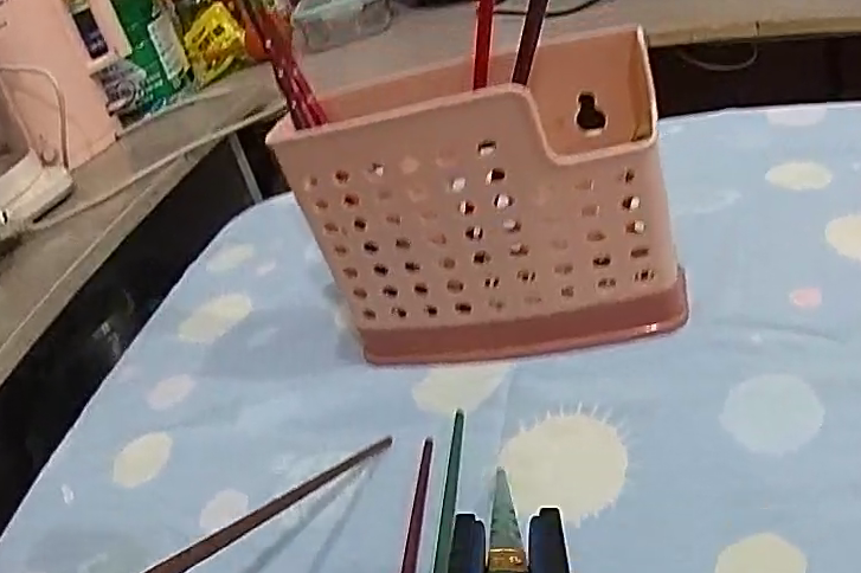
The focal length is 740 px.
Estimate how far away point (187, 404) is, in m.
0.440
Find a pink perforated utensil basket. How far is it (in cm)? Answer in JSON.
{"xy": [501, 221], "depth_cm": 34.6}
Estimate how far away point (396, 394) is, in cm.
39.5
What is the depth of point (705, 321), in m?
0.373
